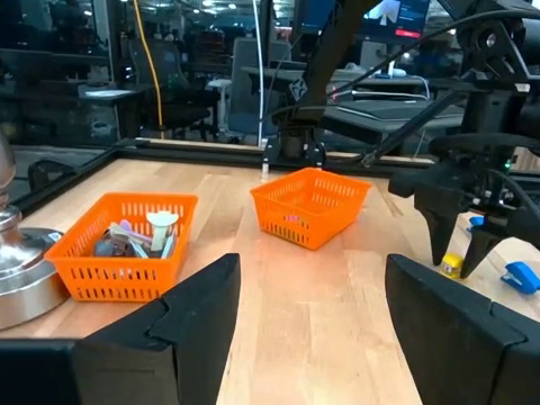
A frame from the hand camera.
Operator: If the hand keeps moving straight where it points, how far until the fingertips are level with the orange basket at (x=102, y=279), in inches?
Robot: 7.5 in
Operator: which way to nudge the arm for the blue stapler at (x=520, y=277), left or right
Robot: Right
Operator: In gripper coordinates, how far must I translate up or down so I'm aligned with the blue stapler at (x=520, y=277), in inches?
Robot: Down 6.4 in
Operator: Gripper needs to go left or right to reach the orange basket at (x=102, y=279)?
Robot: Left
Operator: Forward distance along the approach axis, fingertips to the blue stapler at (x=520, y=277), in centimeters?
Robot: 26.8 cm
